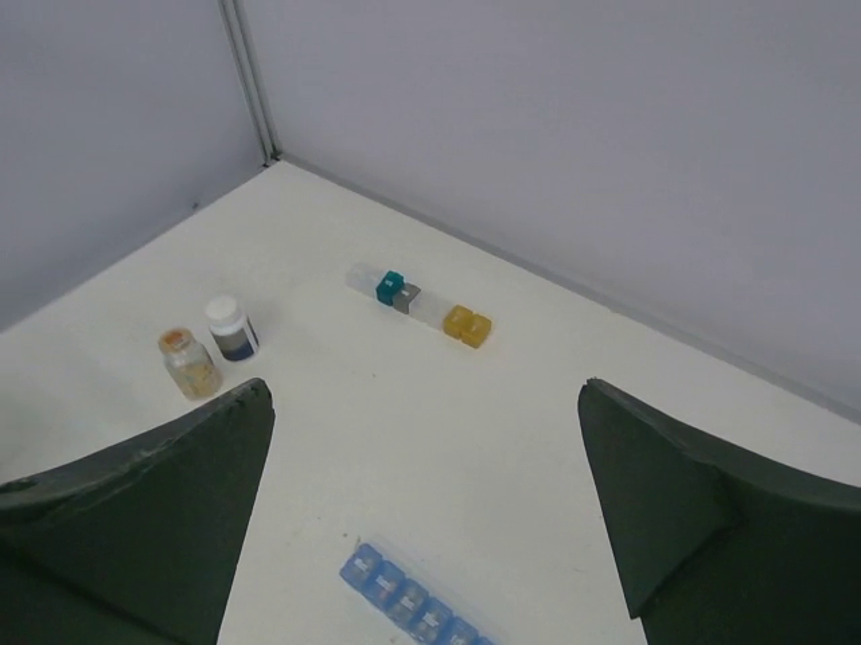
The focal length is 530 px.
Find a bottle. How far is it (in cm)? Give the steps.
Location: (190, 366)
Edge pixels: (171, 375), (208, 351)
Apparent span = sqrt((208 - 171)^2 + (375 - 351)^2) = 44 px
Physical span: about 5.1 cm
Distance from the camera = focal length * physical span / apparent span = 530 * 5.1 / 44 = 61.4 cm
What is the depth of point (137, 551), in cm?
8.0
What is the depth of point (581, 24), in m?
0.556
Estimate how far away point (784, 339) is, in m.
0.650
